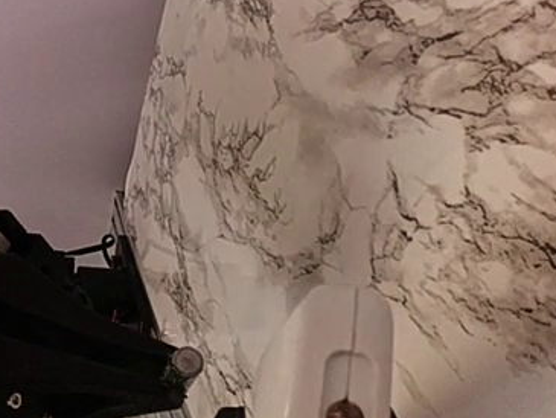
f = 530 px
the surface at (314, 32) distance from viewpoint (m)	0.266
the surface at (177, 345) or the surface at (9, 144) farther away	surface at (9, 144)
far object the surface at (375, 398) vs the surface at (66, 354)	surface at (66, 354)
the surface at (281, 324) depth (from camera) (m)	0.272
the surface at (521, 8) distance to camera (m)	0.145
